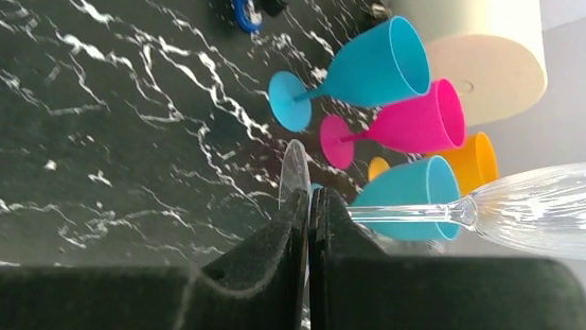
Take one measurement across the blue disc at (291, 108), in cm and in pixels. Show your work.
Physical size ~ 7.4 cm
Opposite edges: (280, 73), (299, 131)
Size in pixels = sqrt((299 - 280)**2 + (131 - 73)**2) = 61 px
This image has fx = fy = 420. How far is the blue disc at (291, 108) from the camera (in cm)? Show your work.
Depth = focal length * physical size / size in pixels = 420 * 7.4 / 61 = 51.0 cm
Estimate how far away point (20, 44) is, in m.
0.289
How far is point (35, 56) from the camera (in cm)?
29.5
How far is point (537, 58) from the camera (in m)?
0.556
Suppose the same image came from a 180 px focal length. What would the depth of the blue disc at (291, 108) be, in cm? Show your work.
Depth = focal length * physical size / size in pixels = 180 * 7.4 / 61 = 21.8 cm
